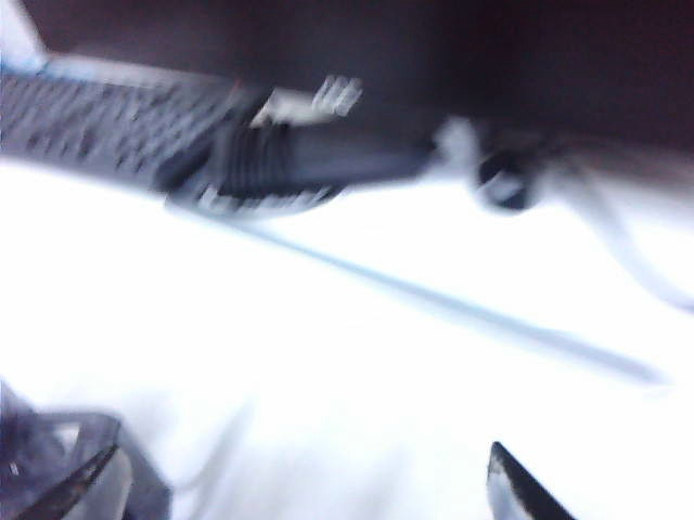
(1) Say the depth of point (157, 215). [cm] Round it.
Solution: 35 cm
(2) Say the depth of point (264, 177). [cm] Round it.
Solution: 32 cm
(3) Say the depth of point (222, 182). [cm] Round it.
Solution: 33 cm
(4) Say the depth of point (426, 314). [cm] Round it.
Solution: 26 cm
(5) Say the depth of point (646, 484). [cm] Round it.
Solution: 19 cm
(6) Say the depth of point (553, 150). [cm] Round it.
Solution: 33 cm
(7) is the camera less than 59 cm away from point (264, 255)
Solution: Yes
